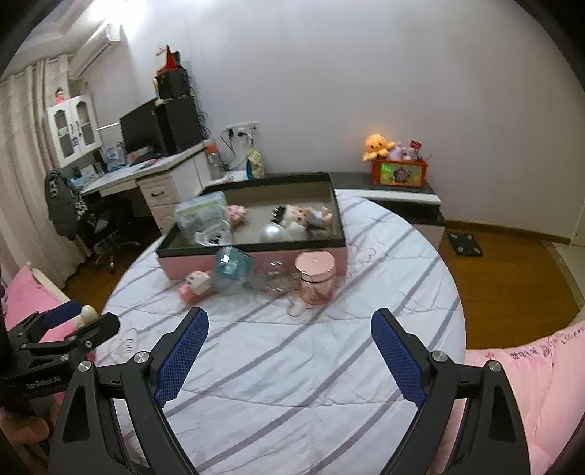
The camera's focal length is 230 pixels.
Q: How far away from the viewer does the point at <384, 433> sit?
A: About 13 cm from the camera.
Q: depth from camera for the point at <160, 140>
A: It's roughly 115 cm from the lens.
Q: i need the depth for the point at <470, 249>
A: About 121 cm from the camera.
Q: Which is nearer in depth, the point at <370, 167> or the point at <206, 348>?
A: The point at <206, 348> is nearer the lens.
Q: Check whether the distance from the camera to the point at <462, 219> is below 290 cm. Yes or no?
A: Yes.
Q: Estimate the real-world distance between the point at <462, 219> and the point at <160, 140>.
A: About 223 cm apart.
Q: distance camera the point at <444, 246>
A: About 129 cm from the camera.
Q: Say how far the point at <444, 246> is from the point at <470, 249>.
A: That's roughly 23 cm.
